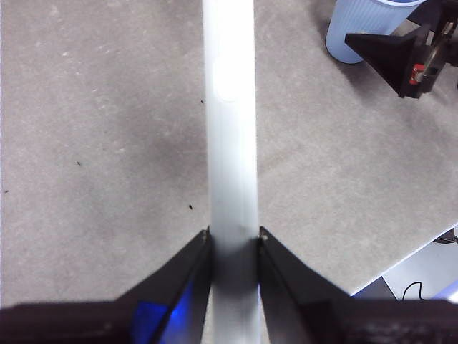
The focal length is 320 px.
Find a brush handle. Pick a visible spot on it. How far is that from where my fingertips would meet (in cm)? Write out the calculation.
Where the fingertips would meet: pixel (234, 238), depth ≈ 13.3 cm
Brush handle: pixel (230, 142), depth ≈ 11.4 cm
Forward = object depth - fingertip depth = 11.4 - 13.3 = -1.9 cm
Right of the fingertips ≈ -0.1 cm
Down from the fingertips ≈ -3.7 cm
Total distance = sqrt(forward^2 + right^2 + down^2) = sqrt((-1.9)^2 + (-0.1)^2 + (-3.7)^2) = 4.2 cm
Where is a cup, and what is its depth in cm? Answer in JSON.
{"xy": [358, 29], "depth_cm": 34.3}
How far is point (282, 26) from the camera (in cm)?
41.7
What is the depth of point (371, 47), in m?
0.340
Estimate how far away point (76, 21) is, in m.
0.396
